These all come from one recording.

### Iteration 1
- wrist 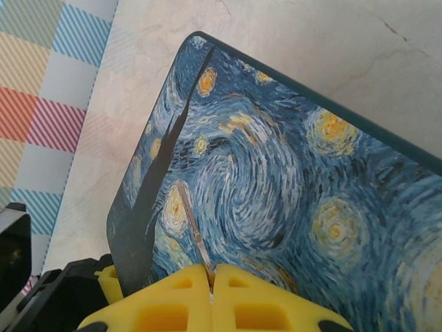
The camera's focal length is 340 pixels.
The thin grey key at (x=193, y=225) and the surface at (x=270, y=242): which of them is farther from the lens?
The thin grey key at (x=193, y=225).


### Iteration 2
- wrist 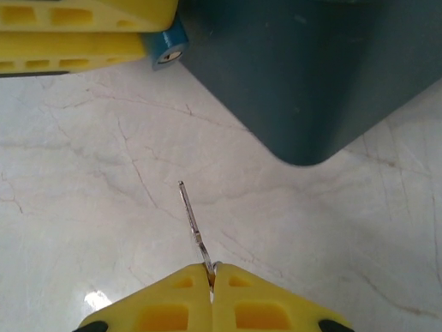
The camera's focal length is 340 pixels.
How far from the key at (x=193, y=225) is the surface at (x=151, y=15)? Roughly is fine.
9 centimetres.

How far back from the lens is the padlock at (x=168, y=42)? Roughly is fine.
10 centimetres.

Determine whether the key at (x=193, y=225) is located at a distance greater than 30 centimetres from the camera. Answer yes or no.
No.

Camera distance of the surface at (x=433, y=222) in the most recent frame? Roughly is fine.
13 centimetres.

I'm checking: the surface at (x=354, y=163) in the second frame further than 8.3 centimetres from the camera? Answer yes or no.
Yes.


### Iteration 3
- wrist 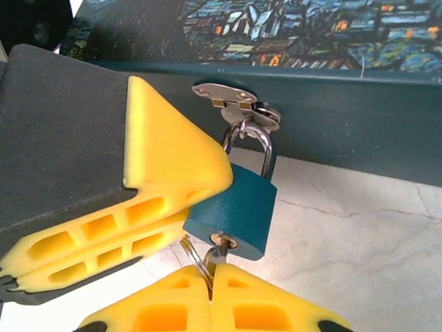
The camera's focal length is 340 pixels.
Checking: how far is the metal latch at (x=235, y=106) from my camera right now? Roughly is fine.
11 centimetres.

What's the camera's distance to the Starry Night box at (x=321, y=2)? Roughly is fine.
9 centimetres.

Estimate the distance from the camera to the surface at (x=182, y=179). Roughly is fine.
8 centimetres.

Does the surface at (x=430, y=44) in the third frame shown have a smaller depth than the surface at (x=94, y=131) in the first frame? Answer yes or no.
Yes.

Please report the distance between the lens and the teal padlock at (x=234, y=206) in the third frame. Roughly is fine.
10 centimetres.

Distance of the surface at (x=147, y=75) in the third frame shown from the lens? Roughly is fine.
11 centimetres.

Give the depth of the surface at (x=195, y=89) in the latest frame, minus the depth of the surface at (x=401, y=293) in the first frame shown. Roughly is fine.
4 centimetres.

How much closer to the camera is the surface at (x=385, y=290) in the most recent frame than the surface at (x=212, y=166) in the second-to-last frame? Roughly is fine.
4 centimetres.

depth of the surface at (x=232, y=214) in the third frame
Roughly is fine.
10 centimetres.

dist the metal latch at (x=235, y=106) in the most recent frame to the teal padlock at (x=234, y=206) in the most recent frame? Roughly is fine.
3 centimetres.

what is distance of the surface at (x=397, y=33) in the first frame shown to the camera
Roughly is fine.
16 centimetres.

